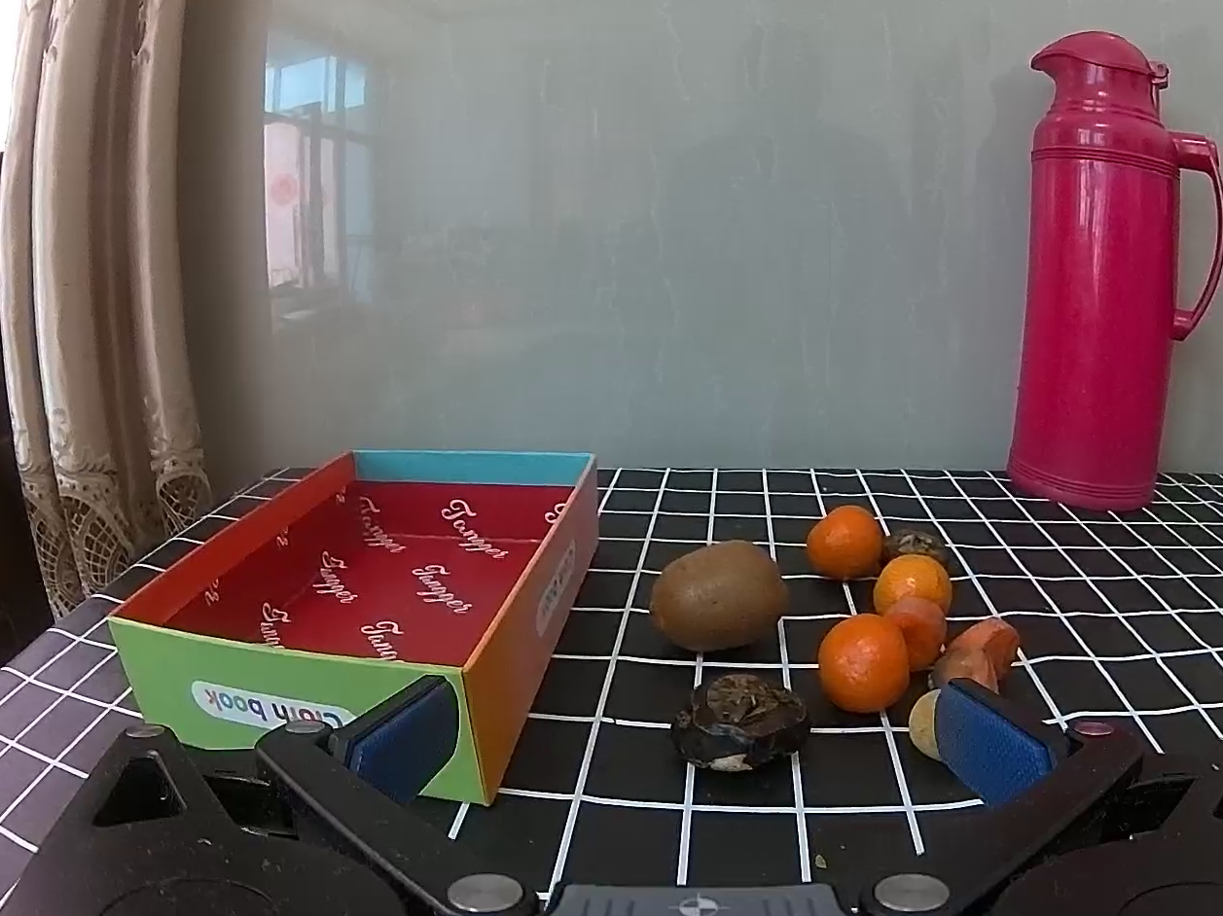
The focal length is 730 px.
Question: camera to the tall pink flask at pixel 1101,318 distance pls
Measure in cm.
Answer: From the viewpoint of this photo, the tall pink flask at pixel 1101,318 is 49.0 cm away.

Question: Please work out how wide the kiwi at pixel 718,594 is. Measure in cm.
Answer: In reality, the kiwi at pixel 718,594 is 6.2 cm wide.

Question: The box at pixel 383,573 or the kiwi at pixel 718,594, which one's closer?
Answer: Comparing the kiwi at pixel 718,594 with the box at pixel 383,573, the nearer to the camera is the kiwi.

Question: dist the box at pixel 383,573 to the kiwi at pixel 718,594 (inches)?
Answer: The vector from the box at pixel 383,573 to the kiwi at pixel 718,594 has a length of 8.4 in.

